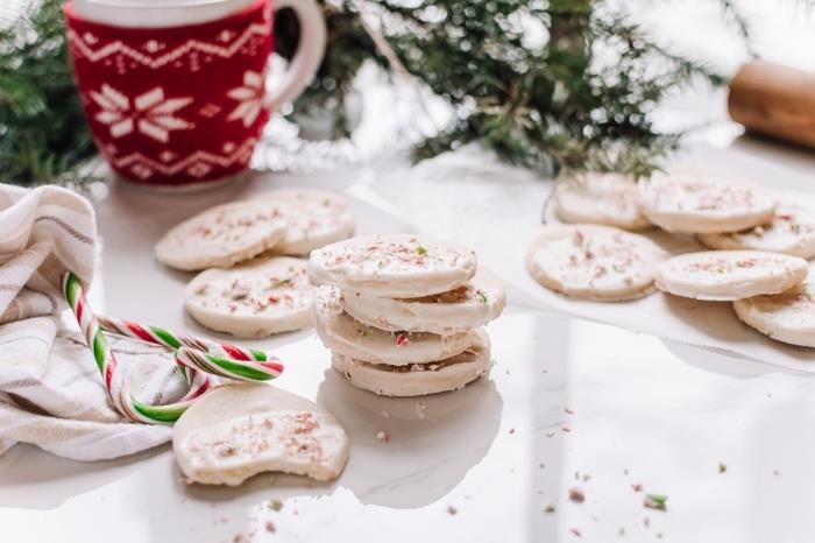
What is the length of the white iced cookie at (256, 437) at its widest or tallest, whichever is longer? Measure in cm. Digits only. 6.3
Width of the stack of cookies at (404, 314) please. Measure in cm. Digits only. 6.9
